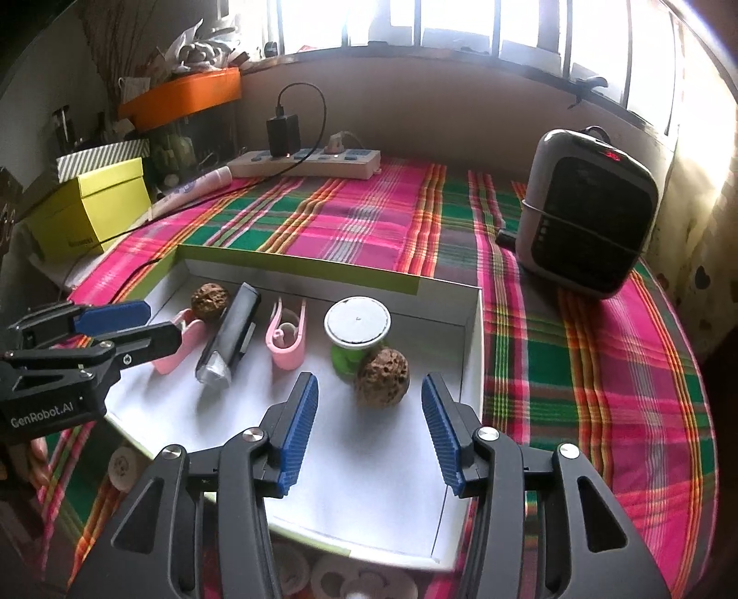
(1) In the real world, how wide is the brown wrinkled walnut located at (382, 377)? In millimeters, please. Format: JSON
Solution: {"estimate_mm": 27}
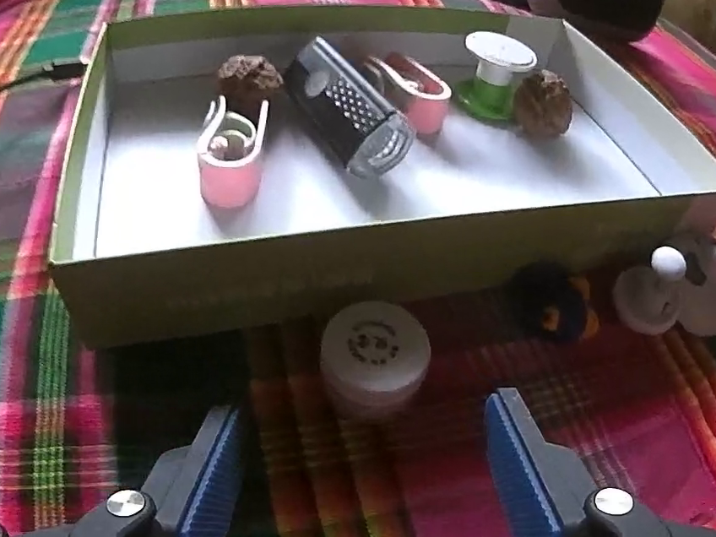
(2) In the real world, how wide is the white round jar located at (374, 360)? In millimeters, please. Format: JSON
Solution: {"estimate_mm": 27}
